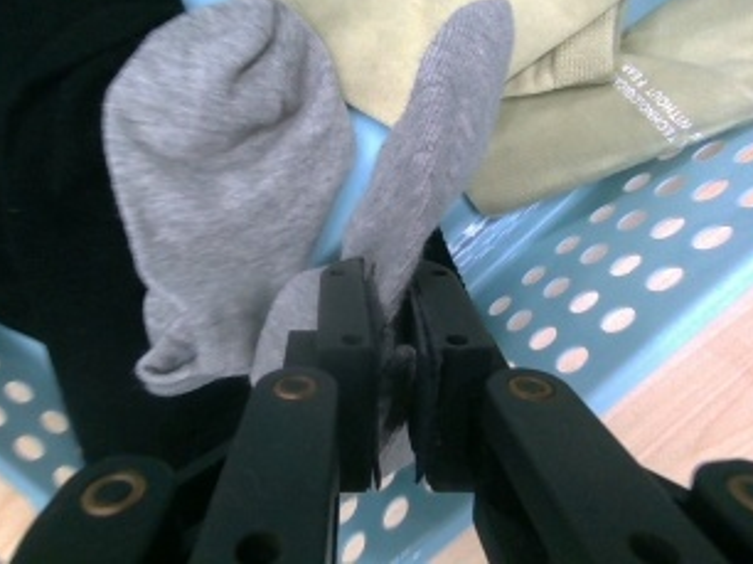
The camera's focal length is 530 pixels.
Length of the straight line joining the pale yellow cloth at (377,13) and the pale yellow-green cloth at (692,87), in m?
0.095 meters
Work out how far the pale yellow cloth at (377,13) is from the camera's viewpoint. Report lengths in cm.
17.0 centimeters
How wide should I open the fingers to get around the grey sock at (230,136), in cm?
6.7 centimeters
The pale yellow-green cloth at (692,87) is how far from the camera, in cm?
15.1 centimeters
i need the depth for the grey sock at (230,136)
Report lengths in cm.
15.1 centimeters
